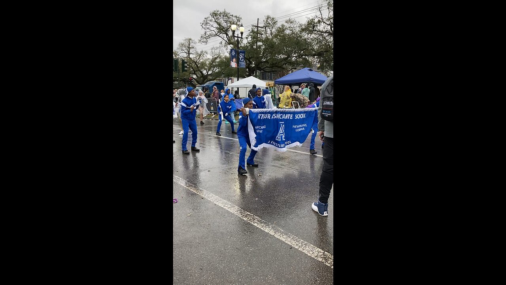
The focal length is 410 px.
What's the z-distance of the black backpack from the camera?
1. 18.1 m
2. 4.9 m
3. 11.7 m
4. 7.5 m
2.

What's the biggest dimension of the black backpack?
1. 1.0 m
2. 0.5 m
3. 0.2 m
2.

